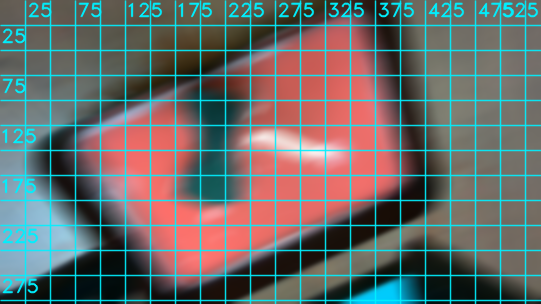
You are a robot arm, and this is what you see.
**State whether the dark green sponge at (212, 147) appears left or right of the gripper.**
Left

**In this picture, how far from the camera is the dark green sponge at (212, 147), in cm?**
~20.5 cm

